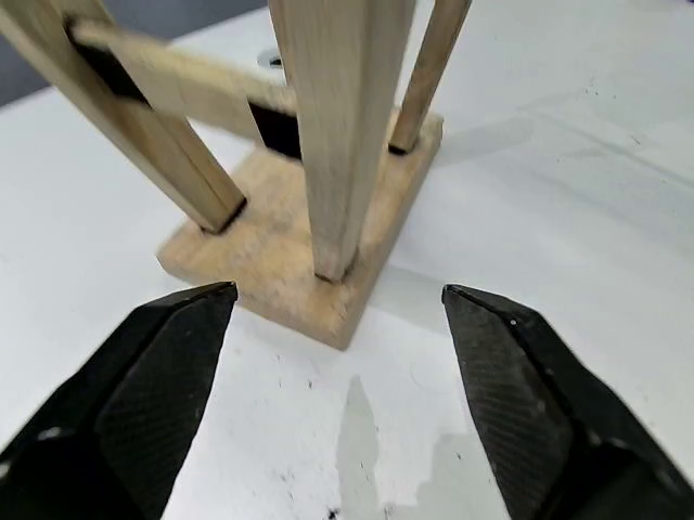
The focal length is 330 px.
<question>Can you tell how far point (291, 360) is from the camera? Report lengths in centimetres.</question>
<answer>20.8 cm.</answer>
<question>At what distance from the camera does point (244, 504) appear? Report lengths in centimetres.</question>
<answer>16.6 cm.</answer>
<question>Range to point (345, 88)? Report lengths in centimetres.</question>
<answer>7.9 cm.</answer>
